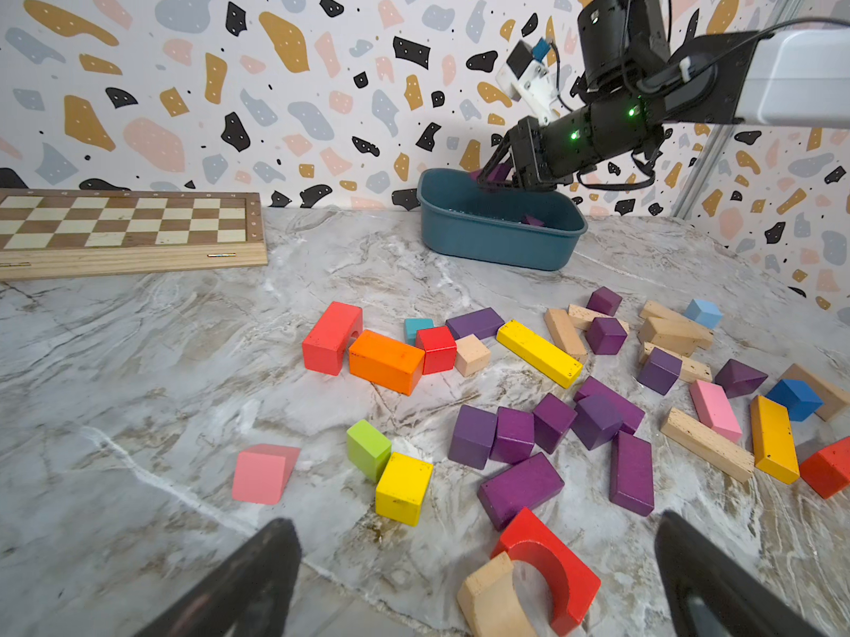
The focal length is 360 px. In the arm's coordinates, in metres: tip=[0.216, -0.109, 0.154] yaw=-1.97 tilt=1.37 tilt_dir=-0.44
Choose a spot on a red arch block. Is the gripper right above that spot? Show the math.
Red arch block: pixel (527, 540)
Spot straight below the gripper: below the picture
Gap right in the picture ≈ 0.053 m
Gap up in the picture ≈ 0.051 m
Picture right, in the arm's axes = (cos(yaw), sin(yaw)) = (cos(-1.97), sin(-1.97)) = (-0.389, -0.921)
Picture up, in the arm's axes = (-sin(yaw), cos(yaw)) = (0.921, -0.389)
Move = gap right · picture right + gap up · picture up = 0.053 · (-0.389, -0.921) + 0.051 · (0.921, -0.389) = (0.026, -0.069) m
Goal = tip + move = (0.216, -0.109) + (0.026, -0.069) = (0.242, -0.178) m
Distance to move = √(0.026² + (-0.069)²) = 0.074 m
Lined up (within 0.02 m)? 0.074 ≥ 0.02, so no
